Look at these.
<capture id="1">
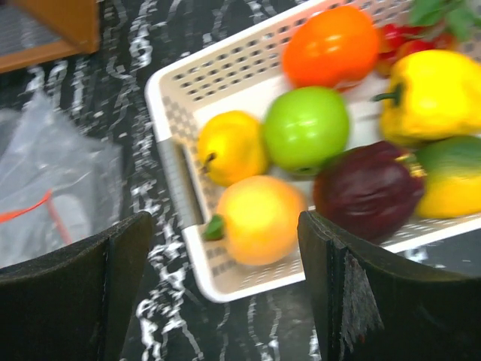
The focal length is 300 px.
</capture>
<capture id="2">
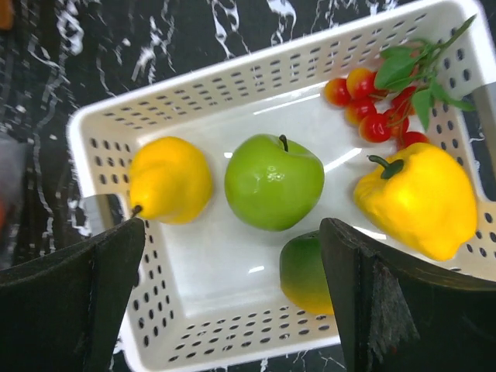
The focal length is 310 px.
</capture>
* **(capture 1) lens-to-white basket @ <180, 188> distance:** 24.8 cm
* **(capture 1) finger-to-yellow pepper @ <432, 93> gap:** 18.8 cm
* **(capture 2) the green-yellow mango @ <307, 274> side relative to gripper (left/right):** right
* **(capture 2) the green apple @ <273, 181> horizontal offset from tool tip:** 2.7 cm to the right
